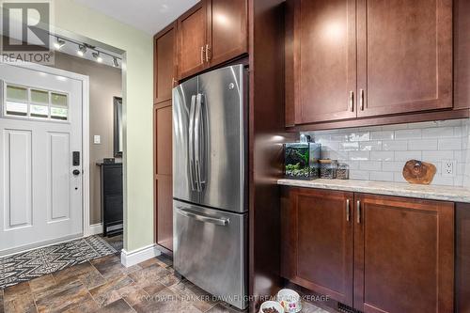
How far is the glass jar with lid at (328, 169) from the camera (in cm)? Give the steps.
Edge pixels: (328, 159), (328, 178)
True size ≈ 17.5 cm
Apparent size = 178 − 159 = 19 px
Focal length ≈ 220 px
Distance = focal length × true size ÷ apparent size = 220 × 17.5 ÷ 19 = 202.6 cm
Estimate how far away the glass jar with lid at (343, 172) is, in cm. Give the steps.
Edge pixels: (343, 162), (343, 179)
True size ≈ 14.5 cm
Apparent size = 179 − 162 = 17 px
Distance = focal length × true size ÷ apparent size = 220 × 14.5 ÷ 17 = 187.6 cm
